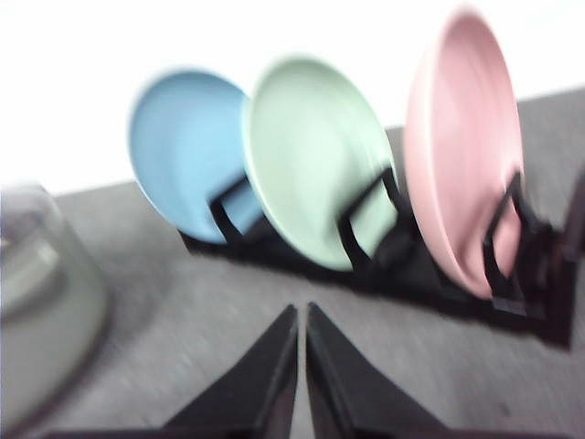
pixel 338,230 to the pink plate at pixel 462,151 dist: 11.9 centimetres
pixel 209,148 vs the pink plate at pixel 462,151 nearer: The pink plate at pixel 462,151
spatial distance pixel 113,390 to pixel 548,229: 37.9 centimetres
